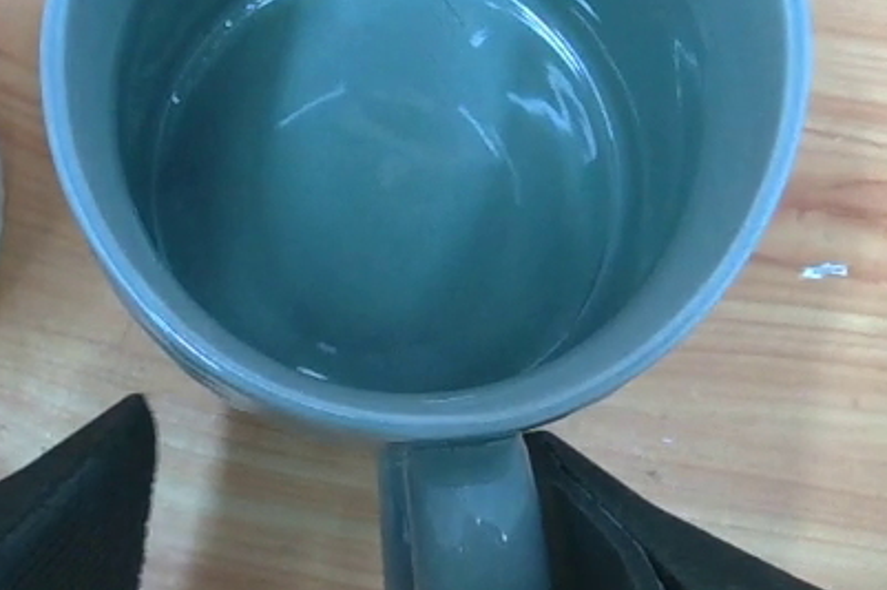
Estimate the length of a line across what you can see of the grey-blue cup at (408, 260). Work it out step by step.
Physical size ≈ 7.3 cm
Opposite edges: (100, 260), (742, 260)
Size in pixels = 742 - 100 = 642 px
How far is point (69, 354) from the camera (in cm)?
19.2
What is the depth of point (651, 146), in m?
0.149
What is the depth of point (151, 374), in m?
0.192
